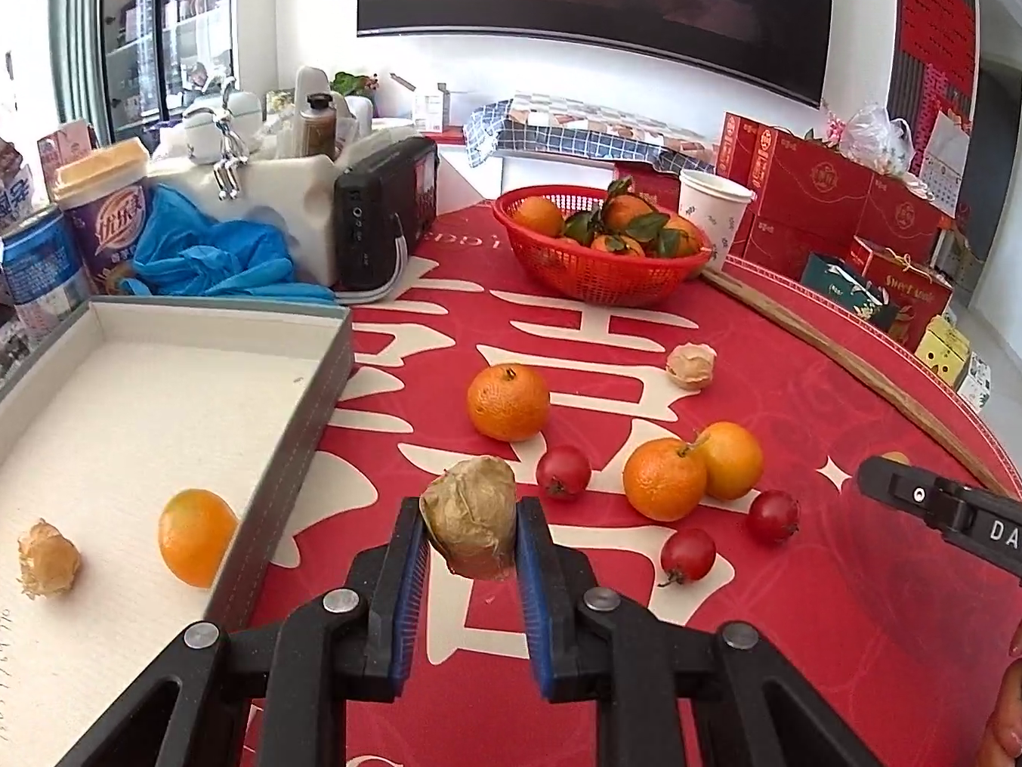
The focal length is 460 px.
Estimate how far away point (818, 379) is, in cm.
26.6
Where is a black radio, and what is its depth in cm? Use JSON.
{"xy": [390, 221], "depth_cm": 28.5}
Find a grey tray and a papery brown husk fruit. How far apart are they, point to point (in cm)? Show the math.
Grey tray: at (299, 440), depth ≈ 17.9 cm
Papery brown husk fruit: at (470, 527), depth ≈ 10.7 cm
Gap in the image plane ≈ 7.0 cm
Depth gap = 17.9 - 10.7 = 7.2 cm
Distance = √(gap in the image plane² + depth gap²) = √(7.0² + 7.2²) = 10.0 cm
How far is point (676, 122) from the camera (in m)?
1.46
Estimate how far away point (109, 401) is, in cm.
21.3
